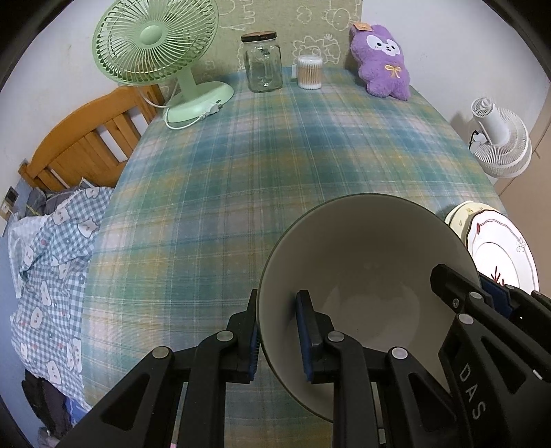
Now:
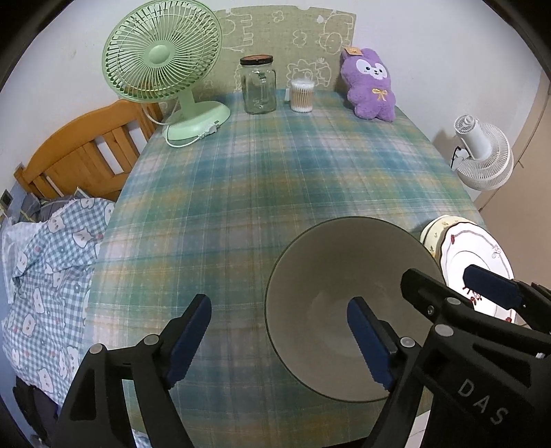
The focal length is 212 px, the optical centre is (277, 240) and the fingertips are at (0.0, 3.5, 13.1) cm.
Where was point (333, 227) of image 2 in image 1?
[346, 204]
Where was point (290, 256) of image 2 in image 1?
[294, 238]
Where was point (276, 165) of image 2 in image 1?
[281, 143]
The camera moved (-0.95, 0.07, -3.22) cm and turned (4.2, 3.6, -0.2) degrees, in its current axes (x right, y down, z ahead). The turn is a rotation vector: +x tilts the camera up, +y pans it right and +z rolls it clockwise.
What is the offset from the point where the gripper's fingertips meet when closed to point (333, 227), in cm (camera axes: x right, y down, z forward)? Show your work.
In image 1: (346, 204)
Lens distortion: small
Without the rotation = (346, 204) rotated by (-4.2, -3.6, 0.2) degrees = (331, 221)
Shift in y = 221 − 227 = -6 px, too small to triangulate
Depth by eye ≈ 14.8 cm
Right of the camera = (x − centre x) × depth / focal length = (333 − 277) × 14.8 / 212 = 3.9 cm
Down from the camera = (y − centre y) × depth / focal length = (227 − 240) × 14.8 / 212 = -0.9 cm
Offset = (right, down, depth) − fingertips = (3.9, -0.9, 14.8) − (0.0, 3.5, 13.1) = (3.9, -4.4, 1.7) cm
Would the fingertips close on that exact spot? no
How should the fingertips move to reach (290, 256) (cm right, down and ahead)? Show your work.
In image 1: (294, 238)
Lens distortion: small
Without the rotation = (294, 238) rotated by (-4.2, -3.6, 0.2) degrees = (281, 254)
Shift in x = 281 − 290 = -9 px, too small to triangulate
Depth by eye ≈ 14.0 cm
Right of the camera = (x − centre x) × depth / focal length = (290 − 277) × 14.0 / 212 = 0.9 cm
Down from the camera = (y − centre y) × depth / focal length = (256 − 240) × 14.0 / 212 = 1.1 cm
Offset = (right, down, depth) − fingertips = (0.9, 1.1, 14.0) − (0.0, 3.5, 13.1) = (0.9, -2.4, 0.9) cm
Would the fingertips close on that exact spot? no
